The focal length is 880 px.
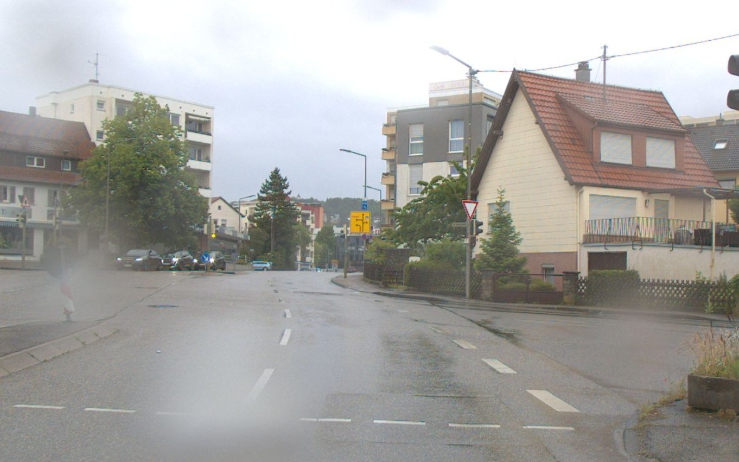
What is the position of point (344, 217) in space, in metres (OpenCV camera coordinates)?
(-1.82, -0.90, 63.85)

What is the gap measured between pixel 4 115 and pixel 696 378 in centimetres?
8174

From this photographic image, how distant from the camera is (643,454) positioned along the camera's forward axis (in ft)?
22.6

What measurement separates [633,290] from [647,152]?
26.1ft

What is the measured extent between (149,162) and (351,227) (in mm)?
20454

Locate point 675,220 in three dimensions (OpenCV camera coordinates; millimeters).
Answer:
(12721, -423, 35823)

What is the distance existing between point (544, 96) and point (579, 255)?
6967 millimetres

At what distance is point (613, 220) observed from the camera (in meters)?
34.1

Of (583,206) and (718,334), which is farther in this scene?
(583,206)

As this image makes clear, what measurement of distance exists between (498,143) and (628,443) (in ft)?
105

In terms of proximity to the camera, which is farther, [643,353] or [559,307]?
[559,307]

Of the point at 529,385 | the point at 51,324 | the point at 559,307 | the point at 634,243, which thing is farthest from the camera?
the point at 634,243

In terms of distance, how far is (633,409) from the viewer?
358 inches

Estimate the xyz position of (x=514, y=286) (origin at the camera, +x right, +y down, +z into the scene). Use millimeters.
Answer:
(5392, 1970, 32228)

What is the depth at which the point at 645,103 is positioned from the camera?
39.2 m

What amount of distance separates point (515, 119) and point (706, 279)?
12671mm

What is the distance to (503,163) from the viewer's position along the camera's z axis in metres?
38.3

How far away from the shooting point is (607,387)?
10843 millimetres

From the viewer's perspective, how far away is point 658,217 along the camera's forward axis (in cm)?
3522

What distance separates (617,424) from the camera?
817cm

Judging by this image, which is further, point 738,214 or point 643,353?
point 738,214

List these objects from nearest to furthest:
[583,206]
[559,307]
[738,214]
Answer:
[559,307] → [583,206] → [738,214]

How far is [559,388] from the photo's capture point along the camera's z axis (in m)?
10.4
